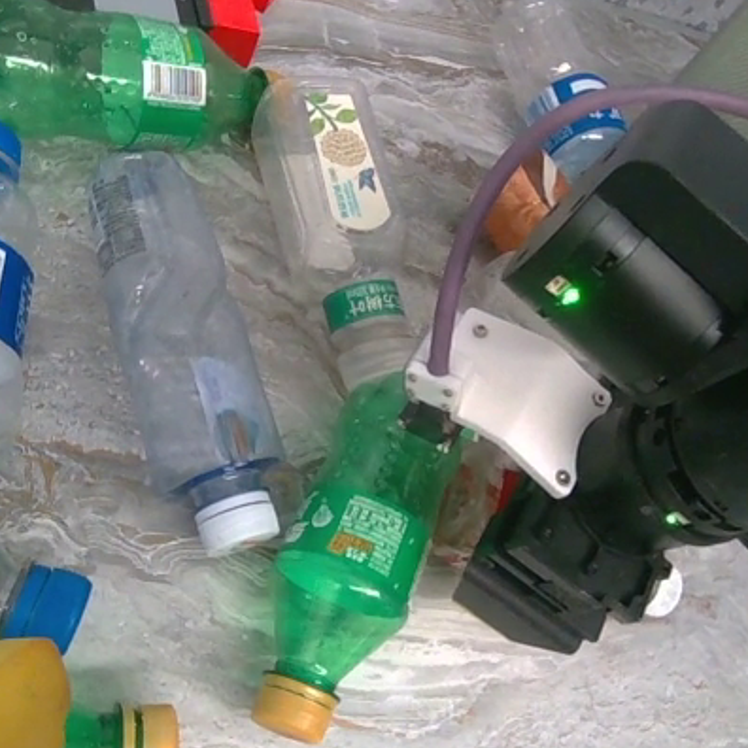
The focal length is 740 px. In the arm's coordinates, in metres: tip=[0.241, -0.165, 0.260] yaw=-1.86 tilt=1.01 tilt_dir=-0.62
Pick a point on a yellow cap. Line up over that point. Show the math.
Yellow cap: pixel (293, 709)
Where the gripper would land: (161, 746)
Gap right in the image ~ 0.046 m
Gap up in the image ~ 0.014 m
Image right, in the arm's axes = (cos(yaw), sin(yaw)) = (cos(-1.86), sin(-1.86)) = (-0.285, -0.958)
Image up, in the arm's axes = (-sin(yaw), cos(yaw)) = (0.958, -0.285)
Move = gap right * image right + gap up * image up = 0.046 * (-0.285, -0.958) + 0.014 * (0.958, -0.285) = (0.000, -0.048) m
Target = tip + move = (0.241, -0.165) + (0.000, -0.048) = (0.241, -0.213) m
Distance to move = sqrt(0.000**2 + (-0.048)**2) = 0.048 m
Already lined up (within 0.02 m)? 0.048 >= 0.02, so no
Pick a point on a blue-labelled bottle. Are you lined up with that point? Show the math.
Blue-labelled bottle: pixel (206, 422)
Where the gripper would land: (161, 746)
Gap right in the image ~ -0.003 m
Gap up in the image ~ 0.119 m
Image right, in the arm's axes = (cos(yaw), sin(yaw)) = (cos(-1.86), sin(-1.86)) = (-0.285, -0.958)
Image up, in the arm's axes = (-sin(yaw), cos(yaw)) = (0.958, -0.285)
Move = gap right * image right + gap up * image up = -0.003 * (-0.285, -0.958) + 0.119 * (0.958, -0.285) = (0.115, -0.031) m
Target = tip + move = (0.241, -0.165) + (0.115, -0.031) = (0.356, -0.196) m
Distance to move = sqrt(0.115**2 + (-0.031)**2) = 0.119 m
Lined up (within 0.02 m)? 0.119 >= 0.02, so no
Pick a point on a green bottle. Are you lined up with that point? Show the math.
Green bottle: pixel (118, 78)
Where the gripper would land: (161, 746)
Gap right in the image ~ -0.069 m
Gap up in the image ~ 0.276 m
Image right, in the arm's axes = (cos(yaw), sin(yaw)) = (cos(-1.86), sin(-1.86)) = (-0.285, -0.958)
Image up, in the arm's axes = (-sin(yaw), cos(yaw)) = (0.958, -0.285)
Move = gap right * image right + gap up * image up = -0.069 * (-0.285, -0.958) + 0.276 * (0.958, -0.285) = (0.284, -0.013) m
Target = tip + move = (0.241, -0.165) + (0.284, -0.013) = (0.525, -0.178) m
Distance to move = sqrt(0.284**2 + (-0.013)**2) = 0.284 m
Lined up (within 0.02 m)? 0.284 >= 0.02, so no
